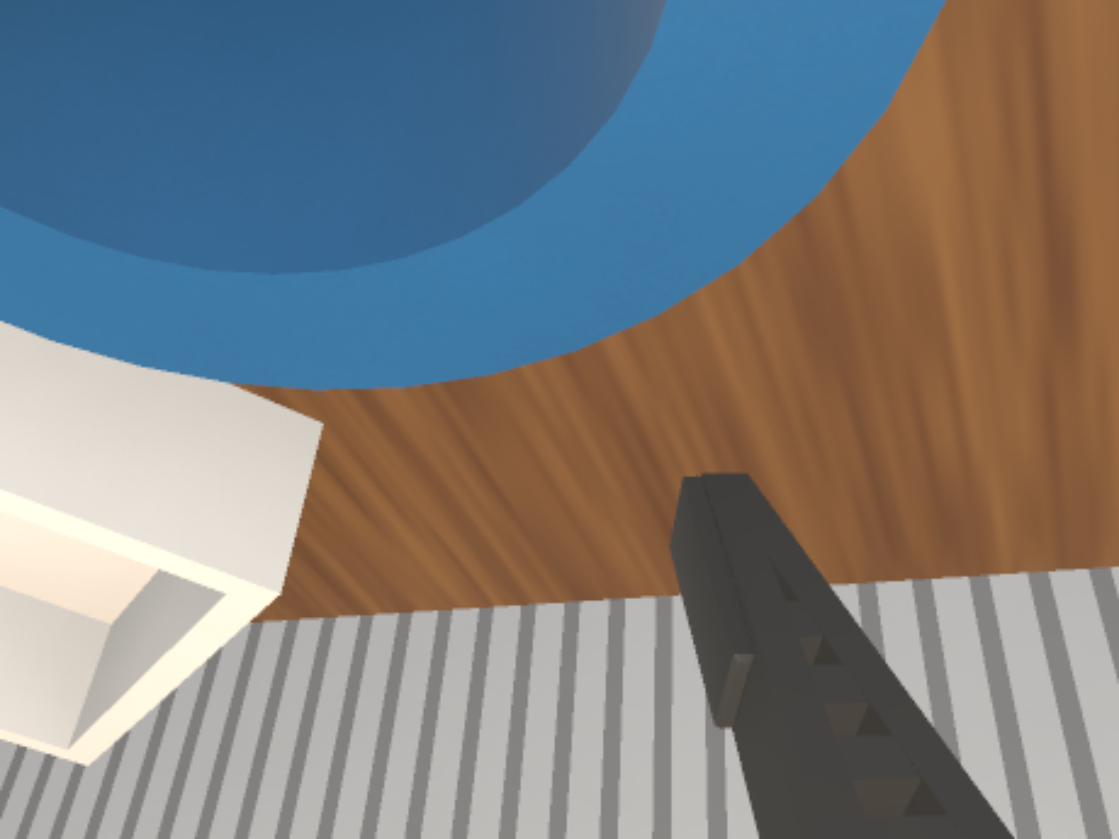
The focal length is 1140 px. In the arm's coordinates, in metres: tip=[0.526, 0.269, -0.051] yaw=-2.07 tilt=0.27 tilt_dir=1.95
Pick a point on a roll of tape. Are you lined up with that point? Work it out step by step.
Roll of tape: at (227, 115)
Going straight down, the gripper lands at: (334, 366)
Gap right in the picture ≈ -0.016 m
Gap up in the picture ≈ 0.014 m
Picture right, in the arm's axes = (cos(yaw), sin(yaw)) = (cos(-2.07), sin(-2.07)) = (-0.479, -0.878)
Picture up, in the arm's axes = (-sin(yaw), cos(yaw)) = (0.878, -0.479)
Move = gap right · picture right + gap up · picture up = -0.016 · (-0.479, -0.878) + 0.014 · (0.878, -0.479) = (0.020, 0.007) m
Goal = tip + move = (0.526, 0.269) + (0.020, 0.007) = (0.546, 0.276) m
Length of the move = √(0.020² + 0.007²) = 0.021 m
Lined up (within 0.02 m)? 0.021 ≥ 0.02, so no
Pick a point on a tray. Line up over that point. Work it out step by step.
Tray: at (23, 448)
Going straight down, the gripper lands at: (334, 366)
Gap right in the picture ≈ -0.058 m
Gap up in the picture ≈ -0.060 m
Picture right, in the arm's axes = (cos(yaw), sin(yaw)) = (cos(-2.07), sin(-2.07)) = (-0.479, -0.878)
Picture up, in the arm's axes = (-sin(yaw), cos(yaw)) = (0.878, -0.479)
Move = gap right · picture right + gap up · picture up = -0.058 · (-0.479, -0.878) + (-0.060) · (0.878, -0.479) = (-0.025, 0.080) m
Goal = tip + move = (0.526, 0.269) + (-0.025, 0.080) = (0.501, 0.349) m
Length of the move = √((-0.025)² + 0.080²) = 0.084 m
Lined up before the move (within 0.02 m)? 0.084 ≥ 0.02, so no
